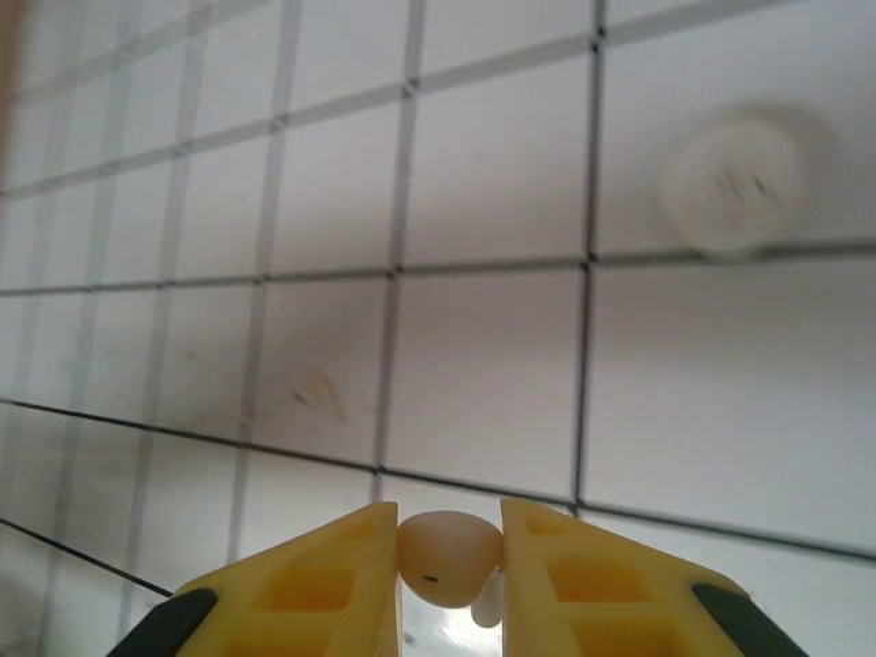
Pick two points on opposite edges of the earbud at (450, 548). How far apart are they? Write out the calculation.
Physical size ~ 1.5 cm
Edge pixels: (448, 608), (452, 511)
Size in the image = sqrt((452 - 448)**2 + (608 - 511)**2) = 97 px
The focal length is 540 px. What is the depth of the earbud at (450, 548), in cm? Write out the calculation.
Distance from the camera = focal length * physical size / size in the image = 540 * 1.5 / 97 = 8.4 cm
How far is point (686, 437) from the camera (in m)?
0.20
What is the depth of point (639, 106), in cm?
22.3
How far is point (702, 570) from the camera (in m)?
0.07
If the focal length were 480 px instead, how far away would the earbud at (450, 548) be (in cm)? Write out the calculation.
Distance from the camera = focal length * physical size / size in the image = 480 * 1.5 / 97 = 7.4 cm
